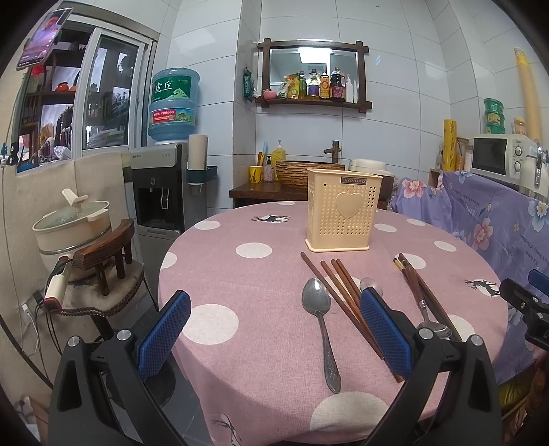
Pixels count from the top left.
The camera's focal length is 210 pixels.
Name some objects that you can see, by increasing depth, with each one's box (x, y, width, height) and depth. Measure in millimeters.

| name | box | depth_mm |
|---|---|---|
| wooden chopstick | [301, 252, 83, 107] | 203 |
| wooden chopstick | [398, 253, 65, 89] | 228 |
| metal spoon | [302, 278, 39, 116] | 246 |
| wooden chopstick | [320, 260, 47, 69] | 251 |
| wooden chopstick | [331, 259, 73, 124] | 276 |
| metal spoon | [359, 278, 24, 19] | 277 |
| beige plastic utensil holder | [305, 169, 77, 83] | 371 |
| wooden chair | [73, 219, 62, 77] | 392 |
| black water dispenser | [131, 142, 76, 160] | 916 |
| woven basin | [276, 161, 69, 28] | 1007 |
| yellow cup | [249, 166, 14, 18] | 1268 |

